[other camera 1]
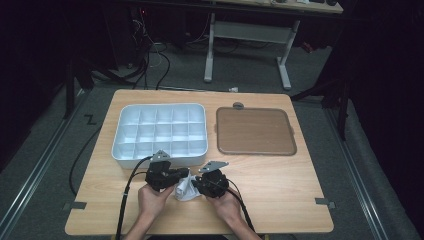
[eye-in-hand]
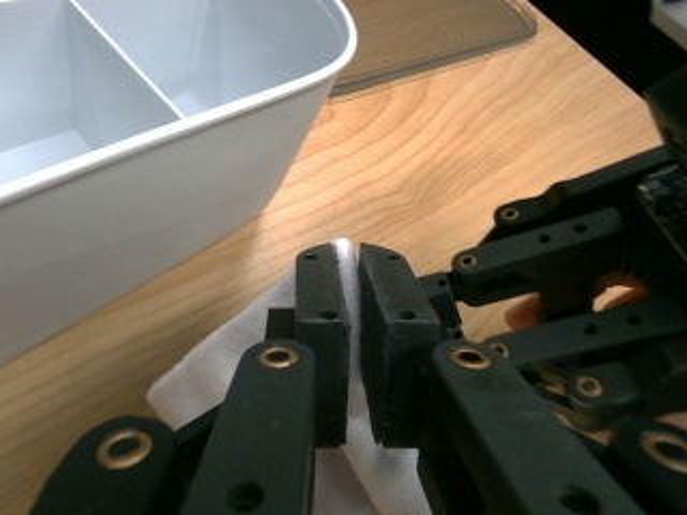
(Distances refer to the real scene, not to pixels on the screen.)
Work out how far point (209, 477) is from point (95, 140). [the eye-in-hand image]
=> 25 cm
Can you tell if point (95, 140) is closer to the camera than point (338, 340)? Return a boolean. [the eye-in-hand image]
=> false
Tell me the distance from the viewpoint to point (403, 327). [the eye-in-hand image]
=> 8 cm
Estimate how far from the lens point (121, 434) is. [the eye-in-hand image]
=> 6 cm
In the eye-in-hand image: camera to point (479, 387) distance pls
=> 7 cm
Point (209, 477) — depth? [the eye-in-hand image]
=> 5 cm
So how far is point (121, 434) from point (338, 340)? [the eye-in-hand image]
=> 4 cm
